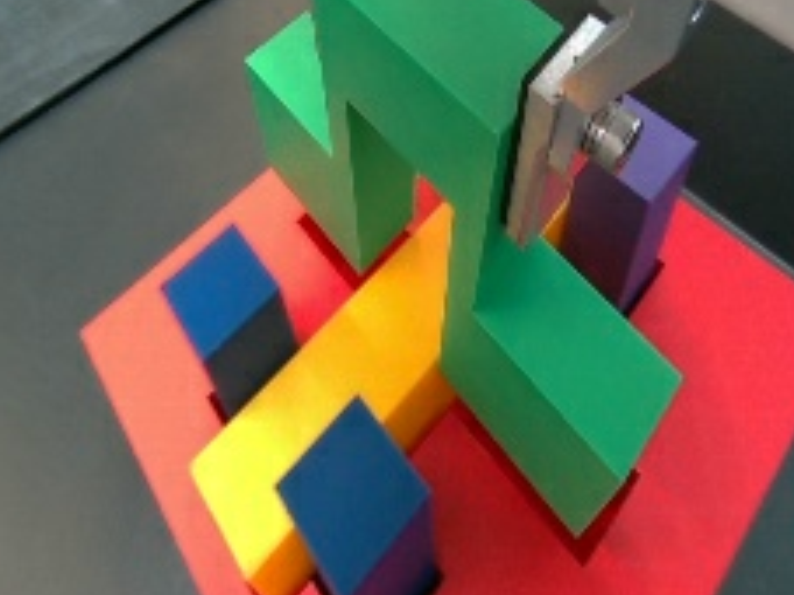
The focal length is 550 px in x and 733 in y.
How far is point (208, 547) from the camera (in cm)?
19.3
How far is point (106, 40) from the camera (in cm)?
41.9
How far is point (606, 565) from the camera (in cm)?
18.0
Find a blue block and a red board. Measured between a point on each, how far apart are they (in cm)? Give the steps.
Blue block: at (355, 498), depth ≈ 14.2 cm
Red board: at (753, 348), depth ≈ 21.3 cm
Gap across the image ≈ 15.2 cm
Depth gap = 21.3 − 14.2 = 7.1 cm
Total distance = √(gap across the image² + depth gap²) = √(15.2² + 7.1²) = 16.8 cm
